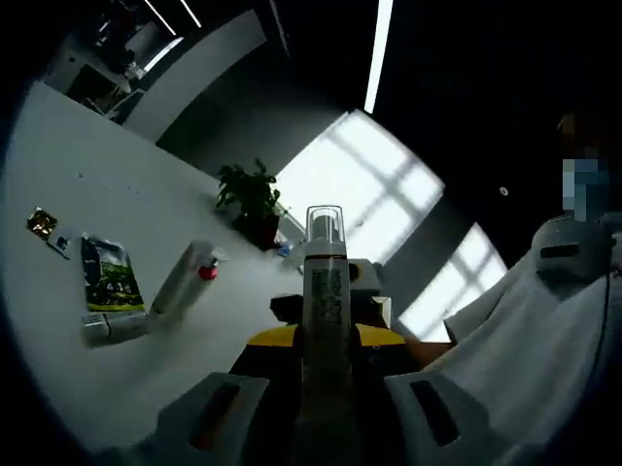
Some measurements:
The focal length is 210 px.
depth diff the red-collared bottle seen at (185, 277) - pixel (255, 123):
-2.39 metres
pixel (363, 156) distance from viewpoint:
2.58 metres
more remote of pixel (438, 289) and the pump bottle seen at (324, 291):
Pixel (438, 289)
